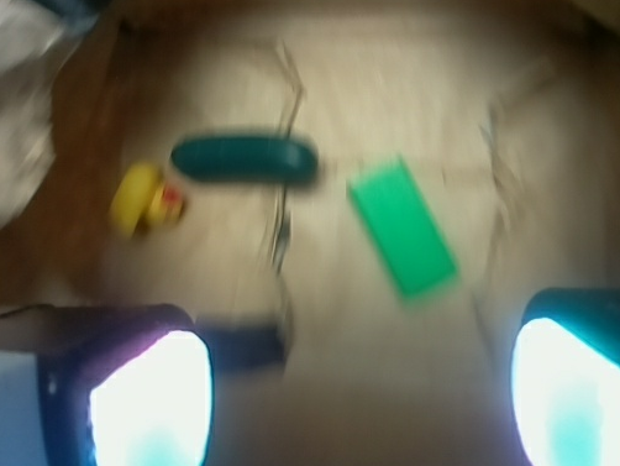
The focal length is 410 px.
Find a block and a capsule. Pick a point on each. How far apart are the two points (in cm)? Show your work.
Block: at (400, 229), depth ≈ 19.8 cm
Capsule: at (243, 158), depth ≈ 19.3 cm
Gap in the image plane ≈ 8.2 cm
Depth gap = 19.8 - 19.3 = 0.5 cm
Straight-line distance = √(gap in the image plane² + depth gap²) = √(8.2² + 0.5²) = 8.2 cm
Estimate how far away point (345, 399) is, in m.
0.200
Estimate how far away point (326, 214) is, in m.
0.209
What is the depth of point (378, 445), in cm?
19.8
